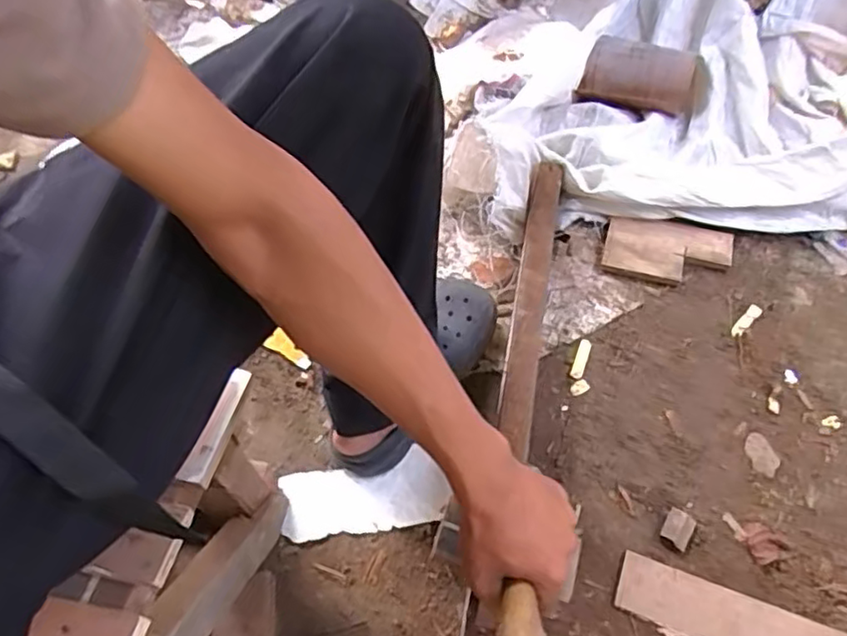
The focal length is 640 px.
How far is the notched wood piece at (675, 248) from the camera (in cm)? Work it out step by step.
Endpoints: (604, 241), (731, 265)
Physical size ≈ 18.3 cm
Apparent size = √((731 - 604)² + (265 - 241)²) = 129 px
Depth = focal length · physical size / apparent size = 640 · 18.3 / 129 = 90.8 cm
